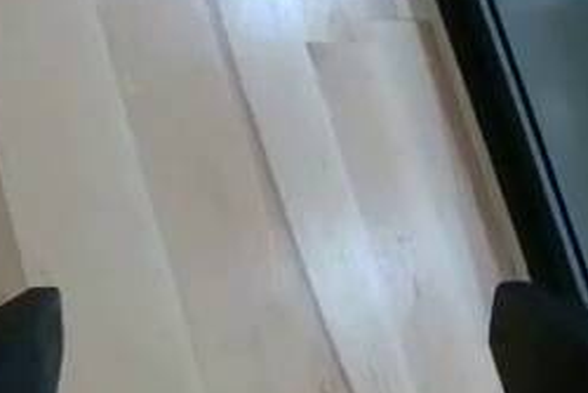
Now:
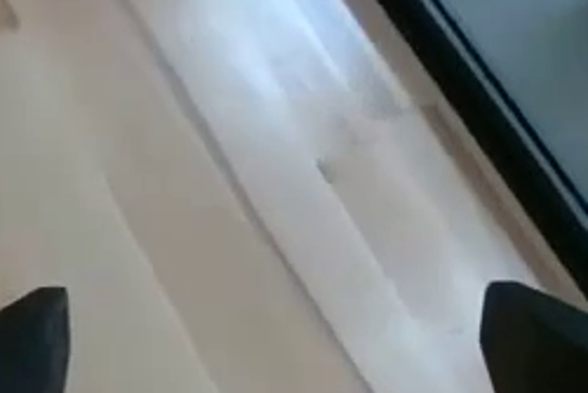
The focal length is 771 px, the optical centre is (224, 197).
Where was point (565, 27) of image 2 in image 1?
[534, 16]
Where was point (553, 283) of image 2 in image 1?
[495, 225]
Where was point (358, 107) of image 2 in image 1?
[359, 1]
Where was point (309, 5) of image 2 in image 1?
out of view
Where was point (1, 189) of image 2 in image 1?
out of view
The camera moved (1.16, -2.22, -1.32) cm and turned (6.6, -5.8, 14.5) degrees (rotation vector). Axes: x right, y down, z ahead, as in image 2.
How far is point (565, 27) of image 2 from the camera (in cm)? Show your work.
In image 1: (534, 16)
Lens distortion: small
Corrected for the turn = (534, 16) rotated by (-6.6, 5.8, -14.5) degrees = (572, 19)
Shift in y = 19 - 27 = -8 px, too small to triangulate
Estimated depth ≈ 224.4 cm
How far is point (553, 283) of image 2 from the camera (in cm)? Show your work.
In image 1: (495, 225)
Lens distortion: small
Corrected for the turn = (495, 225) rotated by (-6.6, 5.8, -14.5) degrees = (597, 234)
Shift in y = 234 - 283 = -49 px
Pixels from centre = 234 - 197 = 37 px
Depth = (focal length × move down - pixels from centre × move ahead) / shift = (771 × (-2.22) - 37 × (-1.32)) / (-49) = (-1711.62 - (-48.84)) / (-49) = -1662.78 / (-49) = 33.9 cm
